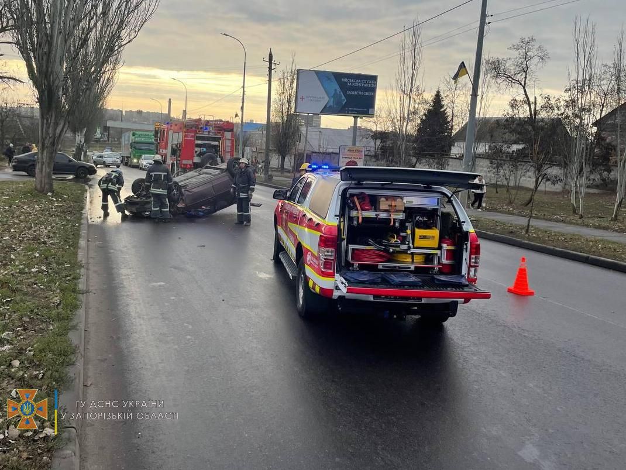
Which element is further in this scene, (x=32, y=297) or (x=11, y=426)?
(x=32, y=297)

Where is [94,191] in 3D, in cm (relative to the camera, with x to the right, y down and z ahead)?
(-923, -185, 2272)

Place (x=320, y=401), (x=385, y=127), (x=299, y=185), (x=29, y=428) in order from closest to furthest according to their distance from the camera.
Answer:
(x=29, y=428), (x=320, y=401), (x=299, y=185), (x=385, y=127)

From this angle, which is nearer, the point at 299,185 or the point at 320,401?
the point at 320,401

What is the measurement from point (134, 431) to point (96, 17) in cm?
1590

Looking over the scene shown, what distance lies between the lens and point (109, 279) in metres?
7.96

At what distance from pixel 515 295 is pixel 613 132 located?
78.9 ft

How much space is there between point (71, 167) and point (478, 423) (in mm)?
29425

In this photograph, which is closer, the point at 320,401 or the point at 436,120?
the point at 320,401

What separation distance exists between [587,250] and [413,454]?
34.0ft

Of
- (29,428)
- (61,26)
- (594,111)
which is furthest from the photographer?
(594,111)

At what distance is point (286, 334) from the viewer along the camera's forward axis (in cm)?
590

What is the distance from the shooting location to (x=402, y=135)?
22578 mm

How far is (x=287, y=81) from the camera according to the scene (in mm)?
40625

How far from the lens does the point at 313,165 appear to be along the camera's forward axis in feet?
26.1

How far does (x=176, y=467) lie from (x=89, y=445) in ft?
2.22

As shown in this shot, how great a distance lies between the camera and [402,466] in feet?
11.4

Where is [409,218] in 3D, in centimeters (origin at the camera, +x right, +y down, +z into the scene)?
(114, -20, 637)

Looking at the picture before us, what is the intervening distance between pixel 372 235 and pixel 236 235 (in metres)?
6.63

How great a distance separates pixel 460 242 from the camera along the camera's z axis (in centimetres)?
597

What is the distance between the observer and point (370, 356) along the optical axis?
5.39m

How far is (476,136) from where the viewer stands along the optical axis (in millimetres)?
29922

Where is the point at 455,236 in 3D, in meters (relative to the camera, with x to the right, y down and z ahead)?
(1.63, 0.01, 6.14)
